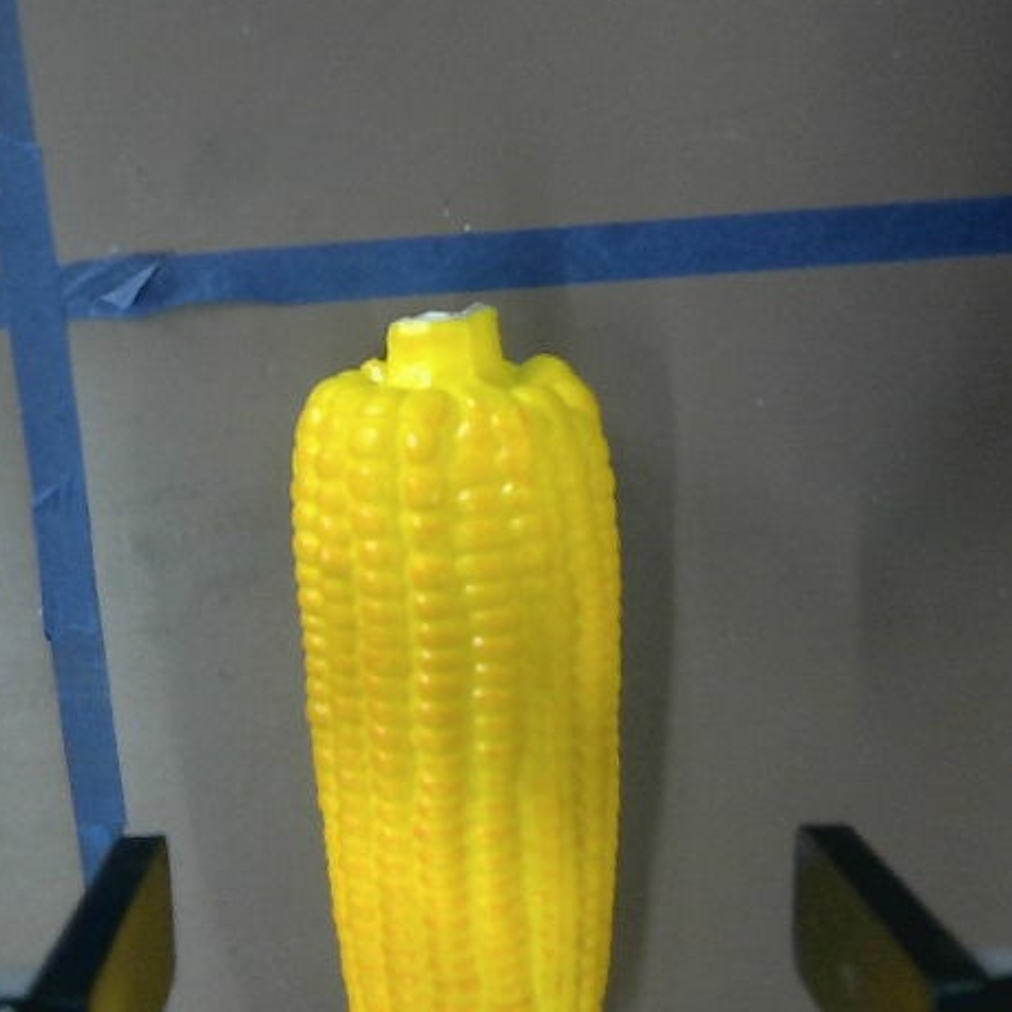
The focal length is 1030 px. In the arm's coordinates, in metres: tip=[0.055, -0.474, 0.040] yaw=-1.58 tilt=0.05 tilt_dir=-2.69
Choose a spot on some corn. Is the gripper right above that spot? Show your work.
Corn: pixel (451, 471)
Going straight down, the gripper lands at: (476, 854)
Gap right in the picture ≈ -0.004 m
Gap up in the picture ≈ 0.061 m
Picture right, in the arm's axes = (cos(yaw), sin(yaw)) = (cos(-1.58), sin(-1.58)) = (-0.009, -1.000)
Picture up, in the arm's axes = (-sin(yaw), cos(yaw)) = (1.000, -0.009)
Move = gap right × picture right + gap up × picture up = -0.004 × (-0.009, -1.000) + 0.061 × (1.000, -0.009) = (0.061, 0.003) m
Goal = tip + move = (0.055, -0.474) + (0.061, 0.003) = (0.116, -0.471) m
Distance to move = √(0.061² + 0.003²) = 0.061 m
Lined up (within 0.02 m)? 0.061 ≥ 0.02, so no
